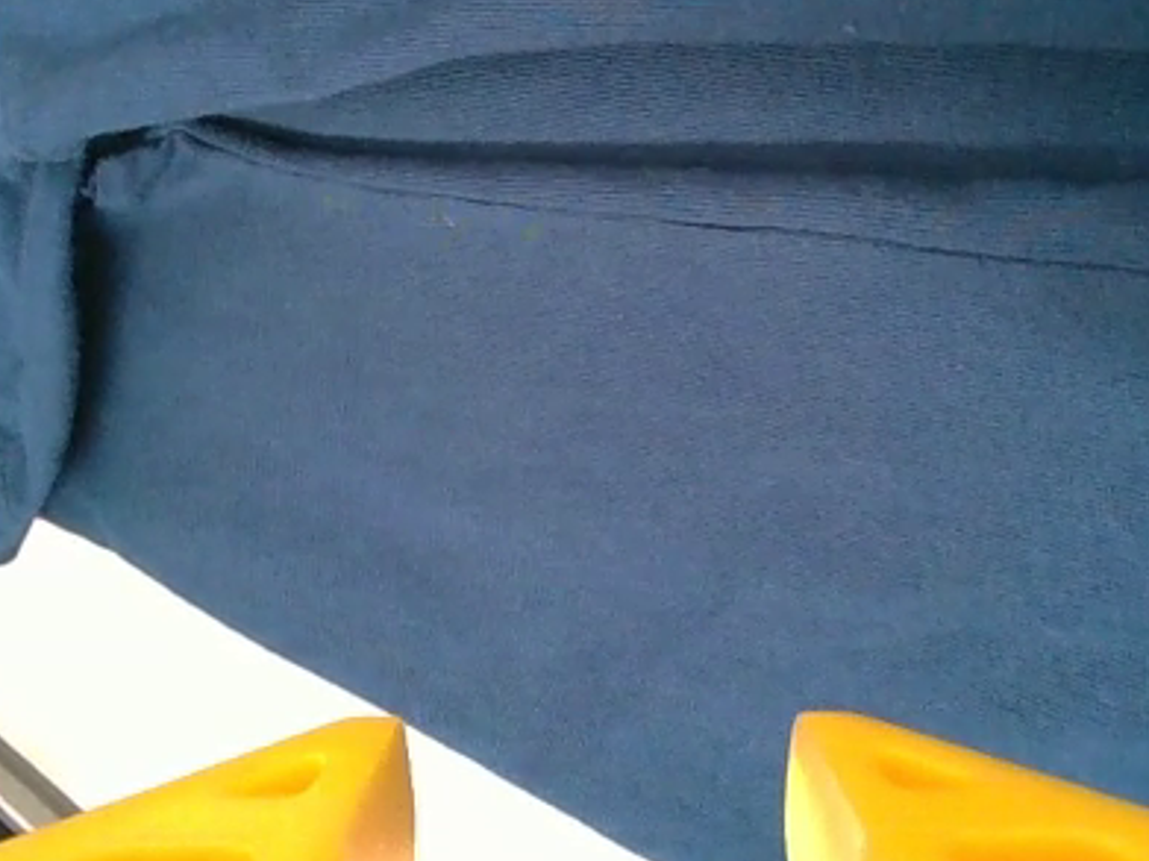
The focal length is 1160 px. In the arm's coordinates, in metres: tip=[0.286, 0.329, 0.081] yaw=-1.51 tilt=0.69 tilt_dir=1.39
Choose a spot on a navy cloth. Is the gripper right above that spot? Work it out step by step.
Navy cloth: pixel (680, 189)
Going straight down, the gripper lands at: (931, 490)
Error right in the picture ≈ -0.037 m
Error up in the picture ≈ 0.034 m
Picture right, in the arm's axes = (cos(yaw), sin(yaw)) = (cos(-1.51), sin(-1.51)) = (0.061, -0.998)
Picture up, in the arm's axes = (-sin(yaw), cos(yaw)) = (0.998, 0.061)
Move = error right · picture right + error up · picture up = -0.037 · (0.061, -0.998) + 0.034 · (0.998, 0.061) = (0.032, 0.039) m
Goal = tip + move = (0.286, 0.329) + (0.032, 0.039) = (0.318, 0.368) m
Distance to move = √(0.032² + 0.039²) = 0.050 m
Lined up (within 0.02 m)? 0.050 ≥ 0.02, so no
